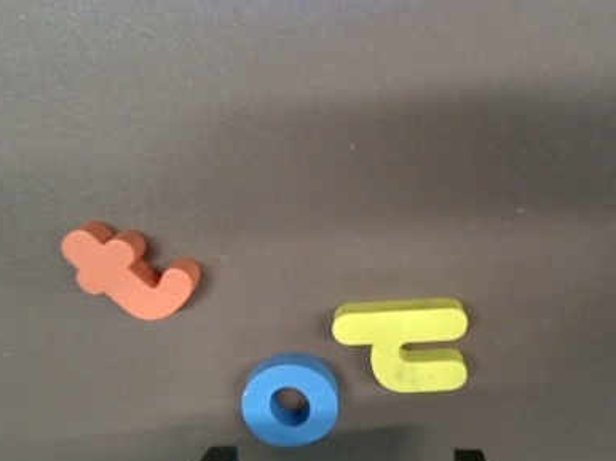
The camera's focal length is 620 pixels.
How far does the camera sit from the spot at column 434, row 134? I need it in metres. 0.146
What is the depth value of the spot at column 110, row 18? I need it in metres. 0.145
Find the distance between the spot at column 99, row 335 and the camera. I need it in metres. 0.167
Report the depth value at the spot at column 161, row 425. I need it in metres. 0.173
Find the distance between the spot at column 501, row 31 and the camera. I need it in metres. 0.138
